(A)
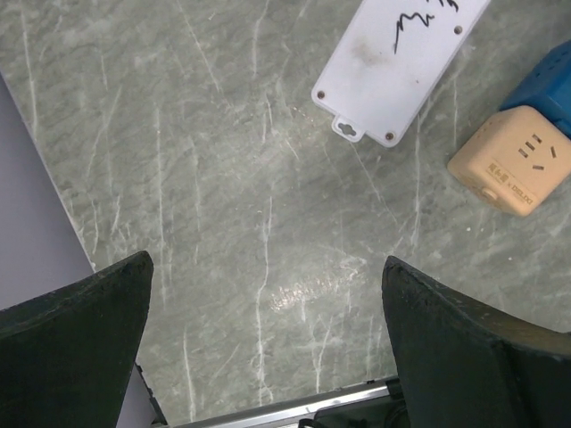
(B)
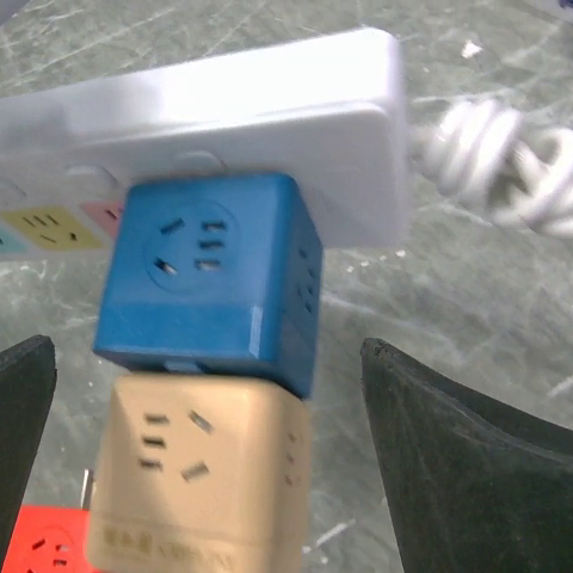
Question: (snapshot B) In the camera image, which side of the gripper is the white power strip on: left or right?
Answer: left

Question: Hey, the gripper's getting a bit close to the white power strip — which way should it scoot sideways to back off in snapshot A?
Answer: left

